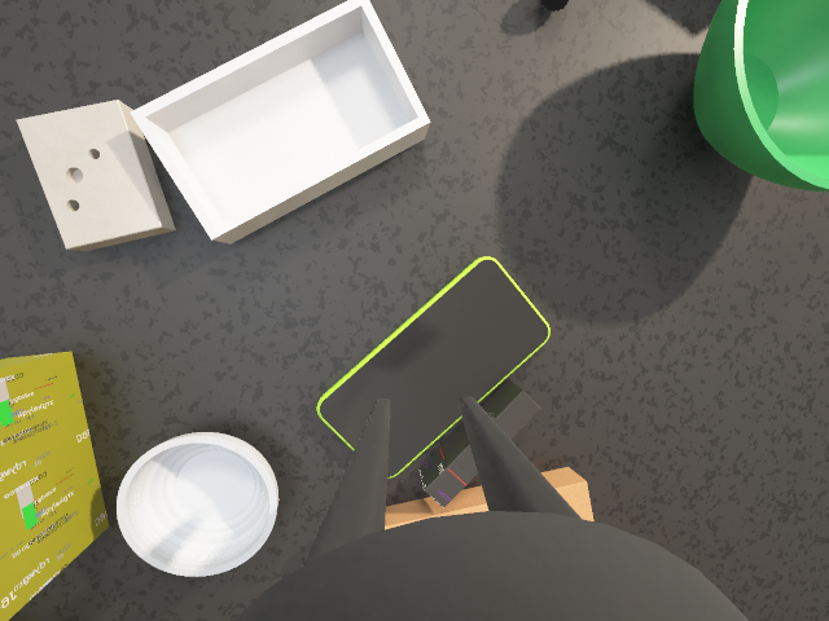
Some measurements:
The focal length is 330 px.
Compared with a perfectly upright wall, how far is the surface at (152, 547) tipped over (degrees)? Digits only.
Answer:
11
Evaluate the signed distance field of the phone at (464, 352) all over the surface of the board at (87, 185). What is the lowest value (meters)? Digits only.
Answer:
0.136
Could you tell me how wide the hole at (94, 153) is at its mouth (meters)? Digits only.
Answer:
0.006
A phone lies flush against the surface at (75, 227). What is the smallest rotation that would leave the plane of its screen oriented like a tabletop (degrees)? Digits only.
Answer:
0
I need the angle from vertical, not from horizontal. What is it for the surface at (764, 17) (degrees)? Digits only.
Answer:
44
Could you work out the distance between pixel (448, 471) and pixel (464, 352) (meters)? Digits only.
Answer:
0.076
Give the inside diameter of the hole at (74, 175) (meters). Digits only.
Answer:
0.008
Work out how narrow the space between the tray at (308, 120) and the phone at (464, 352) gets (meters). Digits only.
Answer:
0.084
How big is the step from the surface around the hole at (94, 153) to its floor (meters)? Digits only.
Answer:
0.005
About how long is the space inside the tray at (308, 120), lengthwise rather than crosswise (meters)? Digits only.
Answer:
0.129
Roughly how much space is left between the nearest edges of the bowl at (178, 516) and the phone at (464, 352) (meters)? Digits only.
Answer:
0.040
